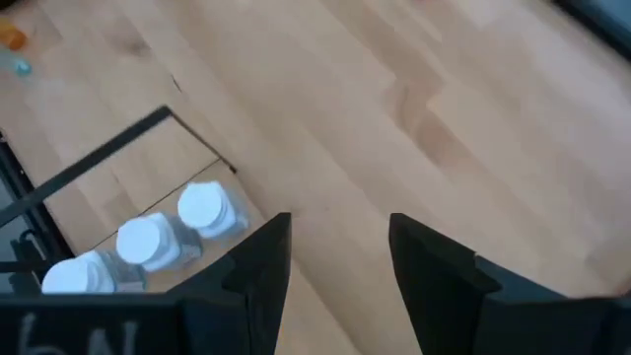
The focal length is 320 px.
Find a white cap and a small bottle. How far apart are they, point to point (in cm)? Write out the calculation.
White cap: at (202, 207), depth ≈ 28.0 cm
Small bottle: at (95, 272), depth ≈ 27.9 cm
Difference across the image ≈ 11.1 cm
Depth difference = 28.0 - 27.9 = 0.1 cm
Distance = √(difference across the image² + depth difference²) = √(11.1² + 0.1²) = 11.1 cm
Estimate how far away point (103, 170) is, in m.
0.435
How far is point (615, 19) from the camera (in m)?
0.418
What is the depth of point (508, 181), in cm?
39.4
